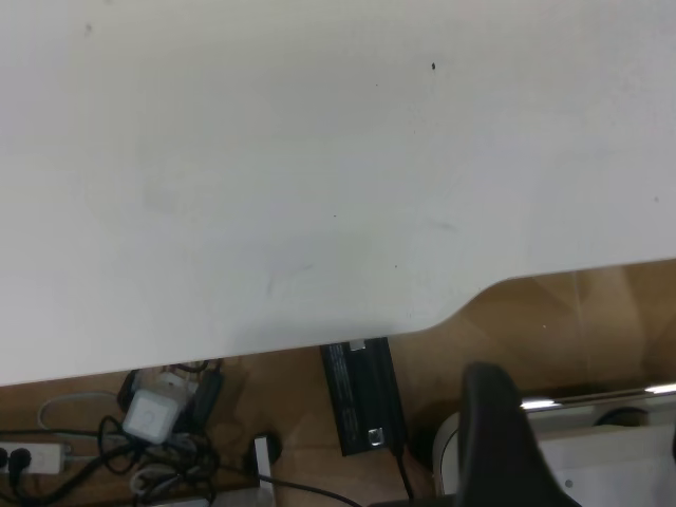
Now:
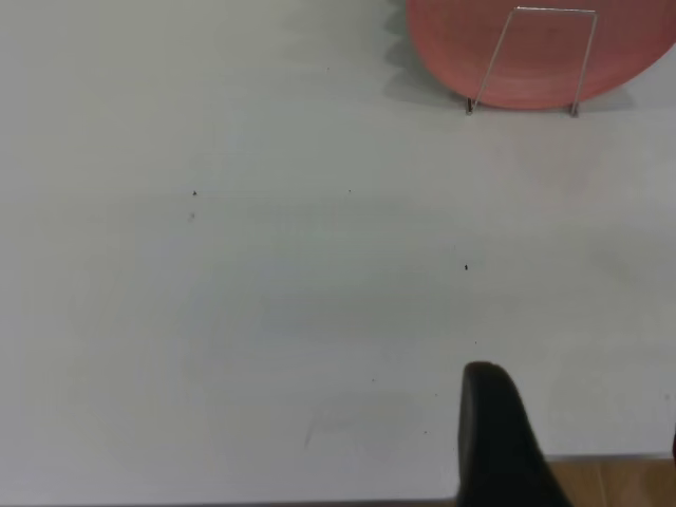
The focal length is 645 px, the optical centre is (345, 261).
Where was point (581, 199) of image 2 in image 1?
out of view
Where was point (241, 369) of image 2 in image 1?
[187, 217]
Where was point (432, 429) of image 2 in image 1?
[404, 261]
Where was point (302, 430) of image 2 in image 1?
[265, 277]
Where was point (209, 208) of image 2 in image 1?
[110, 16]
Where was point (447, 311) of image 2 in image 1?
[414, 125]
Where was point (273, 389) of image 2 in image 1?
[226, 236]
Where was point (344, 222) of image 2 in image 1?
[283, 20]
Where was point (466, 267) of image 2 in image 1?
[434, 67]
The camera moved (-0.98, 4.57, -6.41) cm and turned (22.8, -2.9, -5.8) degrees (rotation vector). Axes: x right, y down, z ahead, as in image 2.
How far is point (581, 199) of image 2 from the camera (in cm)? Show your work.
Same point in image 1: out of view, so can't triangulate
Estimated depth ≈ 49.5 cm
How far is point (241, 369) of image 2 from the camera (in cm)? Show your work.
Same point in image 1: (187, 217)
Lens distortion: small
Corrected for the turn = (187, 217) rotated by (-22.8, 2.9, 5.8) degrees = (207, 465)
Parallax in y = 465 - 369 = 96 px
Pixels from centre = 465 - 261 = 204 px
Depth = (focal length × move down - pixels from centre × move ahead) / parallax = (645 × 4.57 - 204 × (-6.41)) / 96 = (2947.65 - (-1307.64)) / 96 = 4255.29 / 96 = 44.3 cm
